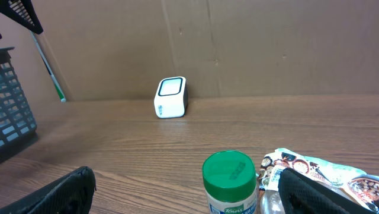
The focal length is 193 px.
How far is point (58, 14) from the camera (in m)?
0.757
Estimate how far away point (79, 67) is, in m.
0.846
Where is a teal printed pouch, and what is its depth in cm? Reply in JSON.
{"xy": [320, 172], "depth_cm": 24.5}
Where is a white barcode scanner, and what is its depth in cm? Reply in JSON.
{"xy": [171, 97], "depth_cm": 55.3}
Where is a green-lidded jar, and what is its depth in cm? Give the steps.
Pixel: (229, 182)
Edge pixels: (203, 182), (256, 182)
Size in the image = 256 − 203 = 53 px
Actual size ≈ 6.2 cm
Depth = focal length × actual size ÷ size in the image = 193 × 6.2 ÷ 53 = 22.6 cm
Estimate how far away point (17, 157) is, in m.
0.534
